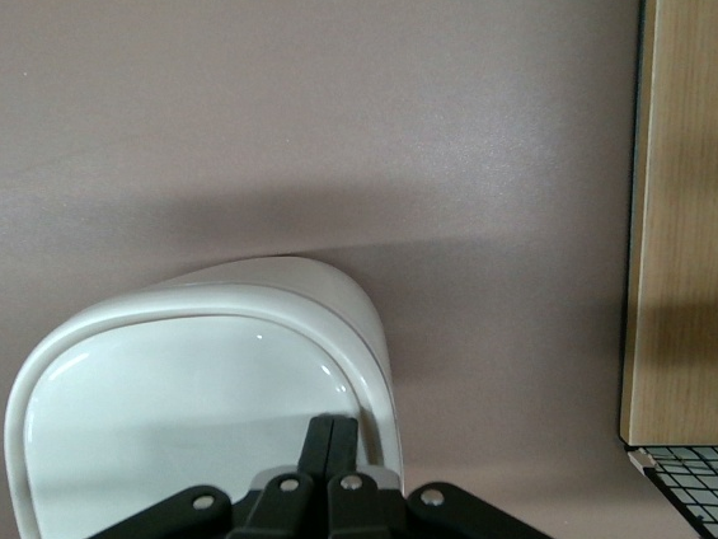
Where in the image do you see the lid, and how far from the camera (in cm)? column 186, row 434, 15.7 centimetres
